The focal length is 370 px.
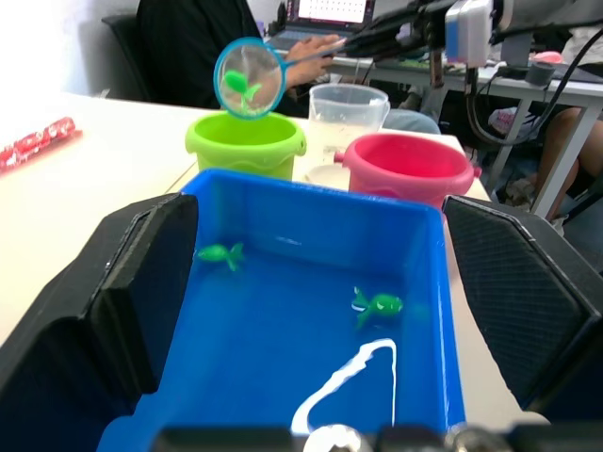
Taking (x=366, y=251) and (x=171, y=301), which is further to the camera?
(x=366, y=251)

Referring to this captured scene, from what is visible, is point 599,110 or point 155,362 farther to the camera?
point 599,110

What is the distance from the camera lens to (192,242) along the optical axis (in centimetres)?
9.3

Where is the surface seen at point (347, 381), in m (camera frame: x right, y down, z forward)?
(0.028, 0.096, 0.222)

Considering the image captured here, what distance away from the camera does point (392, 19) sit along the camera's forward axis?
355 mm

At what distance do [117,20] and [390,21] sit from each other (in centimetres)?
76.9

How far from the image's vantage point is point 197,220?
9.8 cm

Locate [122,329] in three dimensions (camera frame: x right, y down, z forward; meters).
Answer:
(-0.029, 0.017, 0.060)

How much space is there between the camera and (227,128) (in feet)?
1.25

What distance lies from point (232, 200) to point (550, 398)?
0.890ft

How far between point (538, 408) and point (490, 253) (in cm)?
2.9

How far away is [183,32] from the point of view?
34.83 inches

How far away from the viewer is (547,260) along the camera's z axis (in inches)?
2.45

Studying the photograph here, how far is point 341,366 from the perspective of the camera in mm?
230

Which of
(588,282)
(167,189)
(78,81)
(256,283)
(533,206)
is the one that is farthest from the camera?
(533,206)

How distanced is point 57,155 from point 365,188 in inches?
17.14

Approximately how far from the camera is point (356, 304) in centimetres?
27.2

